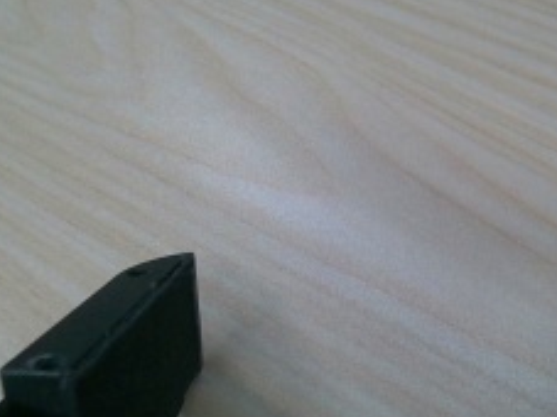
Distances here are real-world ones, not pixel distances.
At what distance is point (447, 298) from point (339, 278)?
22 millimetres

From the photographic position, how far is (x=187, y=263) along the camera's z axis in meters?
0.083

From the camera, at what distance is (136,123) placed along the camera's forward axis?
138 millimetres

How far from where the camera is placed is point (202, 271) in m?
0.114

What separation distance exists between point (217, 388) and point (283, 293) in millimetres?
22

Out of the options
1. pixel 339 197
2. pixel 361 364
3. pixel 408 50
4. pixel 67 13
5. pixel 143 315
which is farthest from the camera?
pixel 67 13

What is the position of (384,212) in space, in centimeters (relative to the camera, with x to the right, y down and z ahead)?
(2.3, 0.1, 11.5)

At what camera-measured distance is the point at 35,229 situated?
126 millimetres

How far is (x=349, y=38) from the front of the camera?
145 mm

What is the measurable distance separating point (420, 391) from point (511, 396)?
0.055 feet

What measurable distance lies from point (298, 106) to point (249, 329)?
0.058 metres

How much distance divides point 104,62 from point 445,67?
0.292 ft

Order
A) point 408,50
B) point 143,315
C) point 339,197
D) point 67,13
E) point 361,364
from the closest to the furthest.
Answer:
point 143,315, point 361,364, point 339,197, point 408,50, point 67,13

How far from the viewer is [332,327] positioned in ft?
0.339

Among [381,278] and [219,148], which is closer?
[381,278]

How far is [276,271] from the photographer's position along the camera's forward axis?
0.112 m

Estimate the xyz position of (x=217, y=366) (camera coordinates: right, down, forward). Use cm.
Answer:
(-1.1, 3.0, 10.3)

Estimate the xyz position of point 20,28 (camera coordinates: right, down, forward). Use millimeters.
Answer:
(-69, -49, 163)

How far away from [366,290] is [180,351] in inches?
1.61

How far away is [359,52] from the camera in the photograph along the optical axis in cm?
14.1

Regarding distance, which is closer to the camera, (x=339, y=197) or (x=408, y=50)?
(x=339, y=197)

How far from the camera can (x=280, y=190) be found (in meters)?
0.122

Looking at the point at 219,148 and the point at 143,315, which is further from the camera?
the point at 219,148
